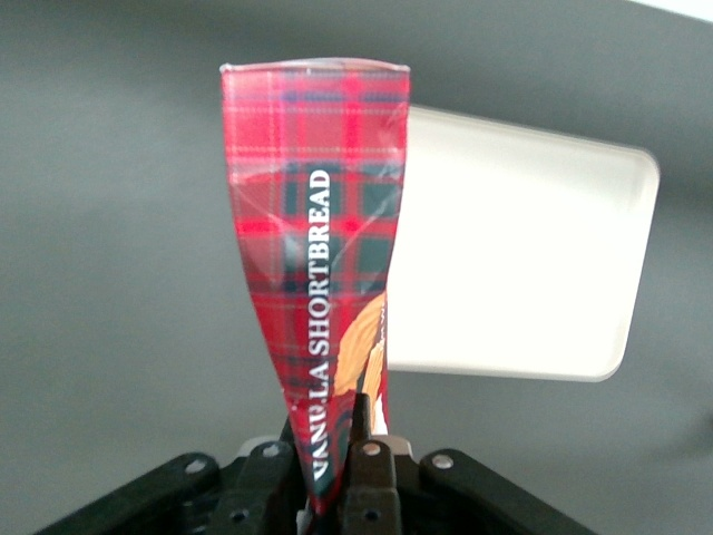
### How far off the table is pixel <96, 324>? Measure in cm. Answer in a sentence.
It's 0.0 centimetres up.

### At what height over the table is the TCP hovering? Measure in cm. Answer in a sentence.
I'd estimate 28.4 centimetres.

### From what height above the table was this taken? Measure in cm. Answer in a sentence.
The camera is at 43.8 centimetres.

